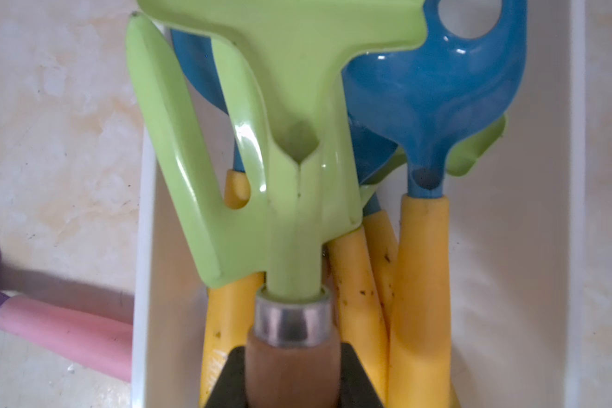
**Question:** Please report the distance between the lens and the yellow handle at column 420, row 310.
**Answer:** Roughly 12.3 cm

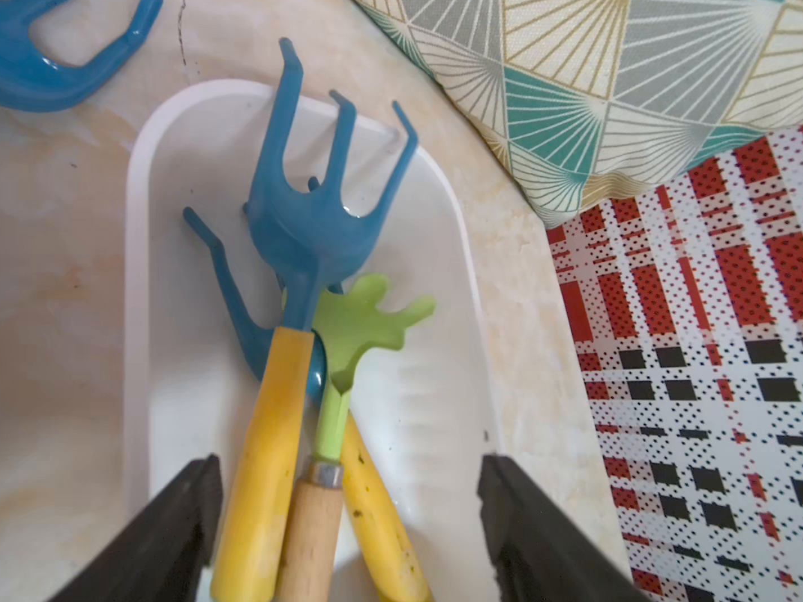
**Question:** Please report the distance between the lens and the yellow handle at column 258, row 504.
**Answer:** Roughly 14.7 cm

